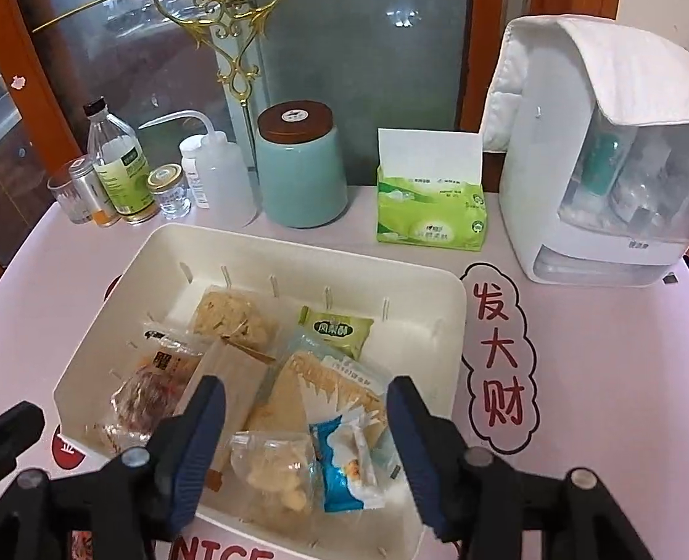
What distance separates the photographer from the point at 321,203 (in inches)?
17.52

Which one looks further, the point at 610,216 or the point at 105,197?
the point at 105,197

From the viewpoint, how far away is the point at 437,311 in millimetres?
345

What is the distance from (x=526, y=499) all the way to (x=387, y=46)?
0.467 m

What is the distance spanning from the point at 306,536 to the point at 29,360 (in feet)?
1.322

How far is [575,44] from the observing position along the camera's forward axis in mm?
203

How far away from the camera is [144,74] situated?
408mm

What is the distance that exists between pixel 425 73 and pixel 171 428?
1.561 ft

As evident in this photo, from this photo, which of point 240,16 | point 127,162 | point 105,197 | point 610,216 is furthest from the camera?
point 105,197

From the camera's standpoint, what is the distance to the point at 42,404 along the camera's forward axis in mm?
316

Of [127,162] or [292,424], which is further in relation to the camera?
[127,162]

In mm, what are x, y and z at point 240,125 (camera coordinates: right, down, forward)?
(-141, -217, 482)

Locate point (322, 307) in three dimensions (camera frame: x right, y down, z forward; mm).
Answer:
(-22, 28, 389)

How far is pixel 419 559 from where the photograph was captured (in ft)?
0.799

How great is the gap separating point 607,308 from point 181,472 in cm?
48.3

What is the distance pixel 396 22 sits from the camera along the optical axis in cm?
36.8

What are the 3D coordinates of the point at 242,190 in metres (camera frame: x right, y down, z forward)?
(-0.125, -0.112, 0.447)

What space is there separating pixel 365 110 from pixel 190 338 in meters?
0.361

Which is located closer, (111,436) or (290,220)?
(111,436)

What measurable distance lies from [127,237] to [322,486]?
0.433 metres

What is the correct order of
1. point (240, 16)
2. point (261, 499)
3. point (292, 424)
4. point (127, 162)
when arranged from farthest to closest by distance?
point (127, 162) > point (240, 16) > point (292, 424) > point (261, 499)

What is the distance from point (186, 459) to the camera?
0.250ft

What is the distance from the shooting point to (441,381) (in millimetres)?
293
